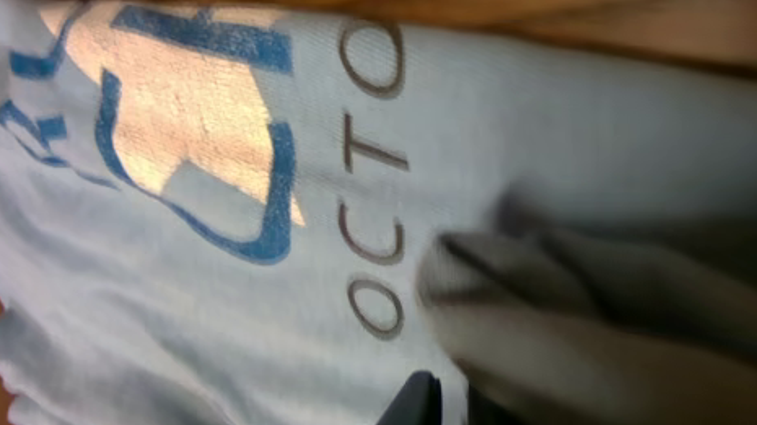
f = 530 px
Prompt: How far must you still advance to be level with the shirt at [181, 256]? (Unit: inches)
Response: roughly 2.2 in

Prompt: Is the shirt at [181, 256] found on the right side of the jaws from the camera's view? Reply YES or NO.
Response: NO

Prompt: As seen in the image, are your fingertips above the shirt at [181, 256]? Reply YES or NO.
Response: NO

